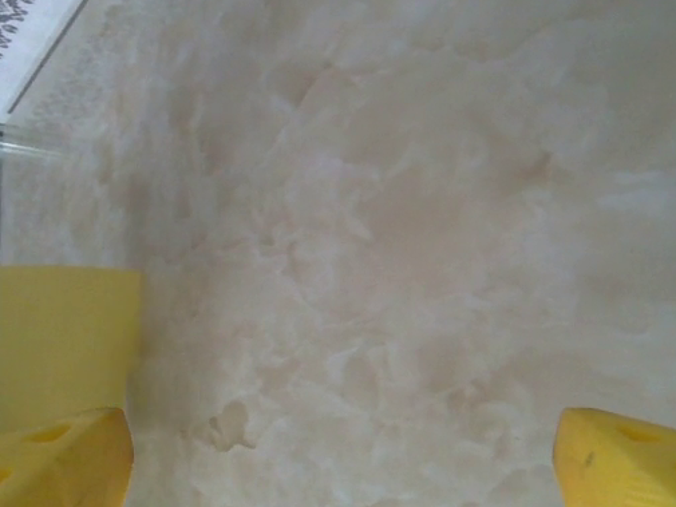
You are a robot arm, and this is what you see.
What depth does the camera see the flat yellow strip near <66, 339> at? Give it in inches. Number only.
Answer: 13.9
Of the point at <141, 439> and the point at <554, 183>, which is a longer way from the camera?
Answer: point at <141, 439>
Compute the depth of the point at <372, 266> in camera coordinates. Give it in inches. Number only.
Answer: 9.3
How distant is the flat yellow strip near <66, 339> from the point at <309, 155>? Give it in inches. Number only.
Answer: 8.4
